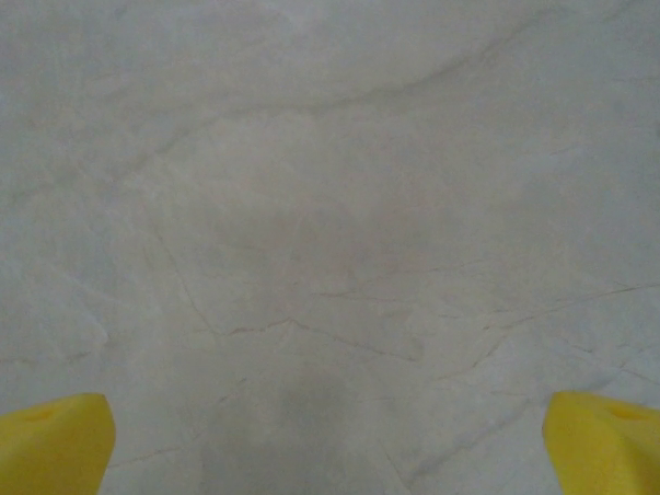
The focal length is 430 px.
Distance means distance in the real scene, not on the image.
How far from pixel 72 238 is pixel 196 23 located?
0.15 m

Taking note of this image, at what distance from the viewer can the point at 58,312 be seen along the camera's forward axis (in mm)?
195

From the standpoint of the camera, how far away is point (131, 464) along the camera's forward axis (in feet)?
0.58

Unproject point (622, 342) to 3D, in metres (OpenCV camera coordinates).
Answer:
(0.138, 0.045, 0.202)

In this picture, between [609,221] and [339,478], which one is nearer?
[339,478]

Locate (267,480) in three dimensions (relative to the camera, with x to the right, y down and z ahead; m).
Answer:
(-0.026, 0.097, 0.176)

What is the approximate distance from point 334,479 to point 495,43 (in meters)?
0.26

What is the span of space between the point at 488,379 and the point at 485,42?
0.645 ft

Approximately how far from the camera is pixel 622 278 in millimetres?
213

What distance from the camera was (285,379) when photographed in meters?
0.19

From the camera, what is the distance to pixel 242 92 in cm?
24.1

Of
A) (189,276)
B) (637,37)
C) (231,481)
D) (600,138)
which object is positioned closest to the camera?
(231,481)

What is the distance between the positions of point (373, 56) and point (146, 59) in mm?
132

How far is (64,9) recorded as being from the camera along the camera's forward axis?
0.839 feet

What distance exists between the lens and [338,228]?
21.6 centimetres

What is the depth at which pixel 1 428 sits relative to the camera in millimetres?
74

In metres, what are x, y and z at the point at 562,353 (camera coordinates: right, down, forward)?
(0.108, 0.049, 0.199)

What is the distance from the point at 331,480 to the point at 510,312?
0.11 metres

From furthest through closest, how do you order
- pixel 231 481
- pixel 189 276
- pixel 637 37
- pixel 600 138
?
1. pixel 637 37
2. pixel 600 138
3. pixel 189 276
4. pixel 231 481

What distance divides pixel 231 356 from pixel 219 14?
0.20m

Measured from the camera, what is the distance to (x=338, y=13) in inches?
10.37

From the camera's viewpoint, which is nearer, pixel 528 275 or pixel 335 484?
pixel 335 484

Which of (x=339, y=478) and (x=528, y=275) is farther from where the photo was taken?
(x=528, y=275)
